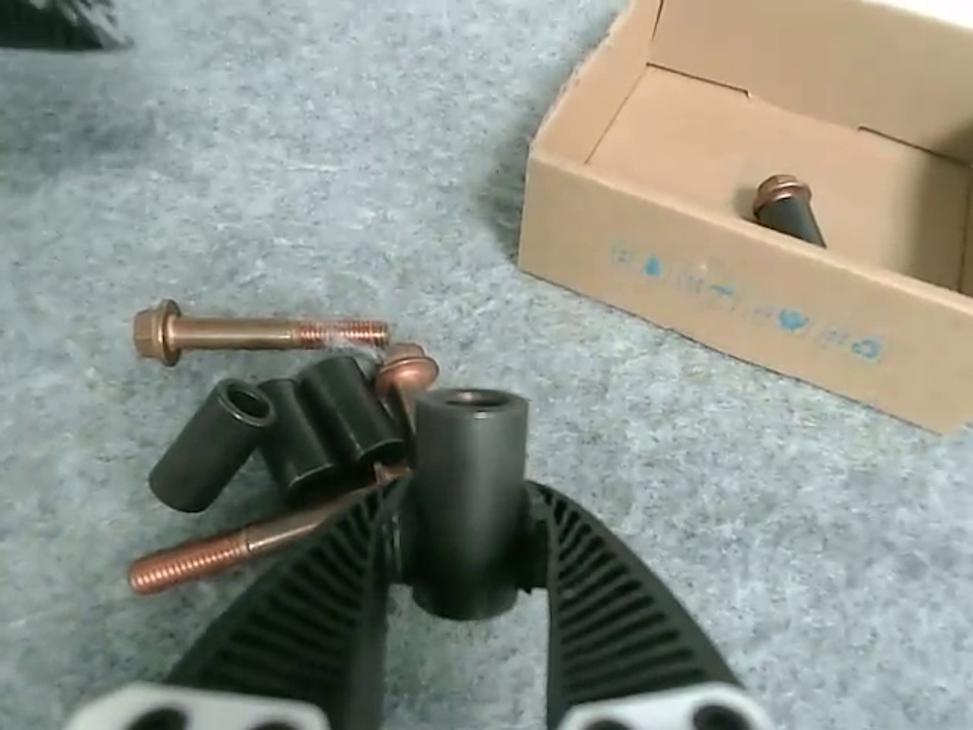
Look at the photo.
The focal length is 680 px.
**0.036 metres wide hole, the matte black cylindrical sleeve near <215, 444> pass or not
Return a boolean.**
true

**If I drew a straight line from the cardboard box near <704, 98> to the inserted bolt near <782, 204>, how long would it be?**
Close to 8.8 centimetres.

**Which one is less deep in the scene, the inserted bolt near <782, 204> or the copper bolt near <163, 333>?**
The copper bolt.

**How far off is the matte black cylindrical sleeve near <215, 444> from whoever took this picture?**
It's about 17.3 centimetres away.

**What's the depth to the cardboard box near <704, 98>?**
Close to 30.6 centimetres.

